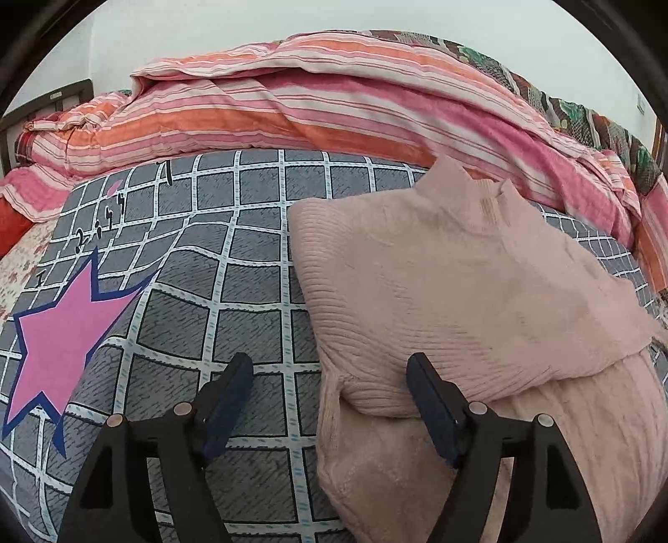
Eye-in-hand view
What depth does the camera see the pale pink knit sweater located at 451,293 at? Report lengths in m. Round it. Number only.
0.15
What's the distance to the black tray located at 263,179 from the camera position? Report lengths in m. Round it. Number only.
no black tray in this image
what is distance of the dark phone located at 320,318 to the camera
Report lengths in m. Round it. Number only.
not in frame
